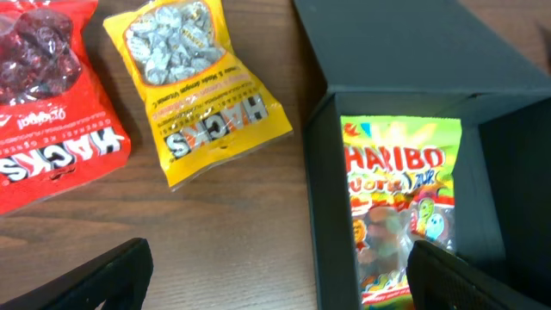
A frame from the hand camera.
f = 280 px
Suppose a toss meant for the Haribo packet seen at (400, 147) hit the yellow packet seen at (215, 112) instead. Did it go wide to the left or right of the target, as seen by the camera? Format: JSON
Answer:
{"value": "left"}
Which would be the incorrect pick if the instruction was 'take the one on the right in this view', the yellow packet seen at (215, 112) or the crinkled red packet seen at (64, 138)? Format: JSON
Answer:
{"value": "the crinkled red packet"}
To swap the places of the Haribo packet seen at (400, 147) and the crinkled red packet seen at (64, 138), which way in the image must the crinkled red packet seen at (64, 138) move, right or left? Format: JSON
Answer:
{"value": "right"}
